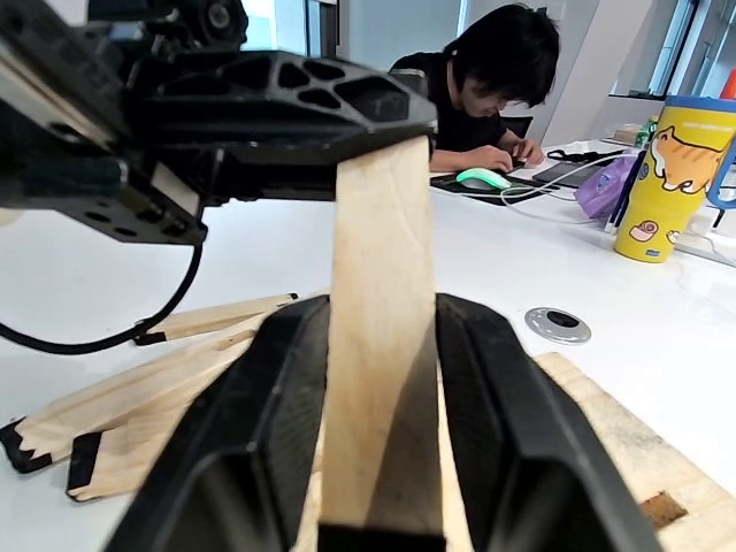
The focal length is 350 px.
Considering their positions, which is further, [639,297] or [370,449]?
[639,297]

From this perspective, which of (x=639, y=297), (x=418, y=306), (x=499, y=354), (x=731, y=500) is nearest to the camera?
(x=499, y=354)

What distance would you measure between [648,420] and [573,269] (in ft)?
0.827

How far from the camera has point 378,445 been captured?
3.19 inches

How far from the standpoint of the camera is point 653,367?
29.7 cm

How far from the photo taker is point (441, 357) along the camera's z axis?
87mm

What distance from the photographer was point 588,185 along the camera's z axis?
64.0 cm

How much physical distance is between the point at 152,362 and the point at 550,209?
0.710 m

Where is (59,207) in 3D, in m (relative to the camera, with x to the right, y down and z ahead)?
(-0.083, -0.023, 0.092)

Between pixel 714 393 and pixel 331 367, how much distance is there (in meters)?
0.343

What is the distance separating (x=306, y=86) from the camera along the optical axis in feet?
0.296

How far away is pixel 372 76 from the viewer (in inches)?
3.82

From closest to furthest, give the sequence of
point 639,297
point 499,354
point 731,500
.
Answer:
point 499,354
point 731,500
point 639,297

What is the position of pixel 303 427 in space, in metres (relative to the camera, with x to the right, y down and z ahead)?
(-0.013, 0.026, 0.068)

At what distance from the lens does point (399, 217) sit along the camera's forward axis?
9.6 centimetres

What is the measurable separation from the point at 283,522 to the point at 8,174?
109mm

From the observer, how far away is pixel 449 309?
0.274 ft

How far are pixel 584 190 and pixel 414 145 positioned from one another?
0.681 m

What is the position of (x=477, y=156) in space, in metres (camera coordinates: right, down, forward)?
(0.289, -0.376, 0.958)

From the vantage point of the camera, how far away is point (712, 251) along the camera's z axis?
20.01 inches

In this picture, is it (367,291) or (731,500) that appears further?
(731,500)
